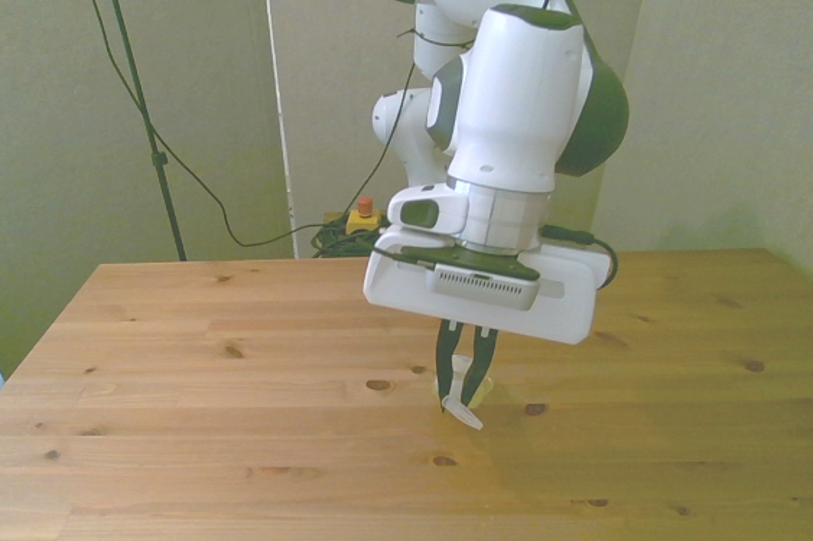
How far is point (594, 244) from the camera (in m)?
0.462
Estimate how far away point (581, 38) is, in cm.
40.6
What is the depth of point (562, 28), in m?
0.398
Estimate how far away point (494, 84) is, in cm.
41.3
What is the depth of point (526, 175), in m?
0.429
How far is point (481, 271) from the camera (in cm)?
48.6
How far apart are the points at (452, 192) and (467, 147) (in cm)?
3.6
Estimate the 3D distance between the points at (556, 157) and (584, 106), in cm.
9.0
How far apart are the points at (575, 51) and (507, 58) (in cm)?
4.8
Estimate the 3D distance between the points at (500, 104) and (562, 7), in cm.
24.5
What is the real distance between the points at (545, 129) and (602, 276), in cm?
13.7
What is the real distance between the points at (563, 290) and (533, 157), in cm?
11.6
